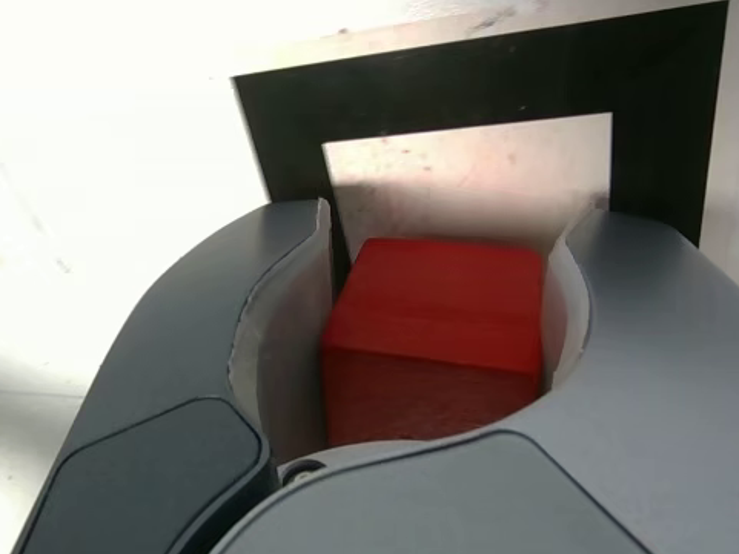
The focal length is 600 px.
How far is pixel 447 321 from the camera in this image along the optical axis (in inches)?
4.60

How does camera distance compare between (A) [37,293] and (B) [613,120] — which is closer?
(B) [613,120]

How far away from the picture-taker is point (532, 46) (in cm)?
11.8

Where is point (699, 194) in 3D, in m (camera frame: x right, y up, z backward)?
(0.069, 0.017, -0.129)

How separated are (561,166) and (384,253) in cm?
4.2

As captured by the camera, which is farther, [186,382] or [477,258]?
[477,258]

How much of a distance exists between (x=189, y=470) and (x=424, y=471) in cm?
2.6

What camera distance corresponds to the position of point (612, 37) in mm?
114

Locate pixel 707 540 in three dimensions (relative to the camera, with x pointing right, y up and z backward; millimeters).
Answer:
(29, -23, -55)

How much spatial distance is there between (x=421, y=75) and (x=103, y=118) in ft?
0.268

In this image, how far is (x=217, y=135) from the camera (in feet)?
0.471

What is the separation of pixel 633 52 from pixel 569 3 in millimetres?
16

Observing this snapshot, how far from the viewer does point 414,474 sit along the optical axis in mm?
61

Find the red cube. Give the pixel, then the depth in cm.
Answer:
(440, 315), 11.8 cm

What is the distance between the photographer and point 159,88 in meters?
0.139

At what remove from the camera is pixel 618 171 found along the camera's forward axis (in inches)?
5.10

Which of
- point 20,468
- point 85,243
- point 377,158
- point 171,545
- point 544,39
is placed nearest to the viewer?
point 171,545

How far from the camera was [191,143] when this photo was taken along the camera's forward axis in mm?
146
